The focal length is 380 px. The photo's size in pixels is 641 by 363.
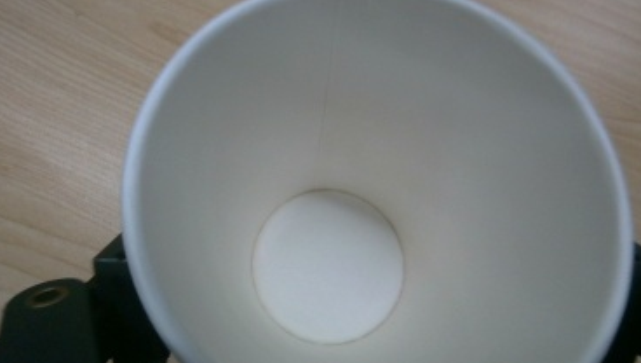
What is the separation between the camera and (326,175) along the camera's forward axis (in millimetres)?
129

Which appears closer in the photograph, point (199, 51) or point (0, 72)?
point (199, 51)

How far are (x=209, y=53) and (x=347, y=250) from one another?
0.285 ft

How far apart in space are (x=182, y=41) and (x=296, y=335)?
142 mm

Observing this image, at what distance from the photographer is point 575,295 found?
2.43 inches

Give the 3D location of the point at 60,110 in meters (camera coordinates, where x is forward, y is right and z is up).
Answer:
(0.160, -0.111, 0.030)

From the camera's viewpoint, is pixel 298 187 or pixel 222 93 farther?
pixel 298 187

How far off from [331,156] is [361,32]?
0.152ft

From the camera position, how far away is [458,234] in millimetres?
95

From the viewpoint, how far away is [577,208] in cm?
6.6

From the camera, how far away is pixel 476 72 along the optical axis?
74mm

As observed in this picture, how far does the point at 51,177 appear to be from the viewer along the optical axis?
0.148m

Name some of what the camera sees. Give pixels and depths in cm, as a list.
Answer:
- single white paper cup [378, 187]: 12.6 cm

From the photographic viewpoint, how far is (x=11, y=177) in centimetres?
14.7

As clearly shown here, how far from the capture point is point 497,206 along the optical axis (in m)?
0.082

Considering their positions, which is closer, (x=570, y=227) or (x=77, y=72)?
(x=570, y=227)

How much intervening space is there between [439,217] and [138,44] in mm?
157

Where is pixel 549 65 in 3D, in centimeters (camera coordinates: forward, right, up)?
(6.6, 4.0, 2.0)
